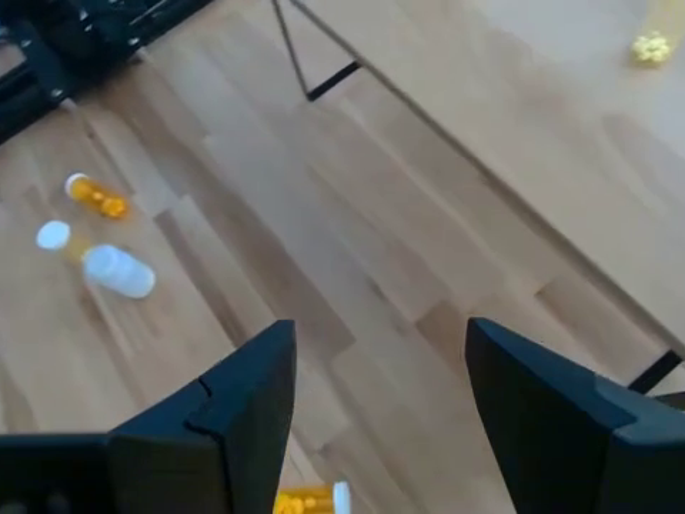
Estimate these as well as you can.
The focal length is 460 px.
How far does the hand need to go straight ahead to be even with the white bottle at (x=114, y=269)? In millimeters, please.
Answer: 267 mm
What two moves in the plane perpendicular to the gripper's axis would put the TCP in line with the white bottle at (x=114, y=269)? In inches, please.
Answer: 8.1 in to the left, 3.6 in down
